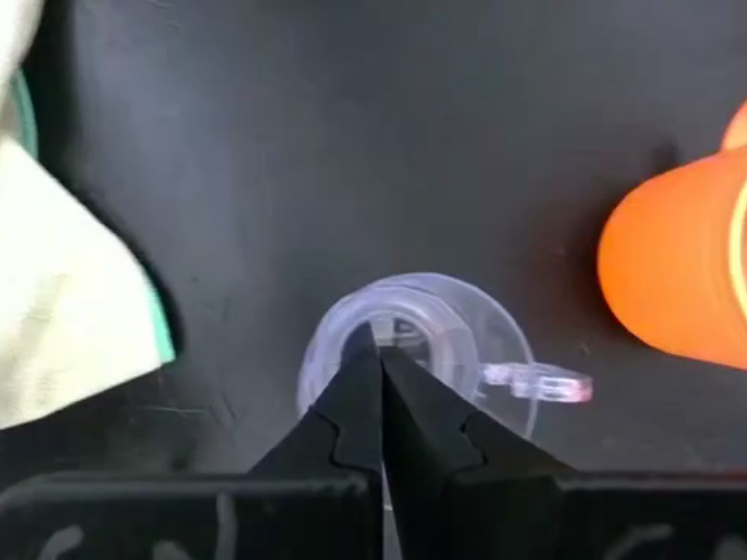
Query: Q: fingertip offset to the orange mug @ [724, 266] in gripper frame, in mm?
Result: Right: 110 millimeters / up: 8 millimeters / forward: 49 millimeters.
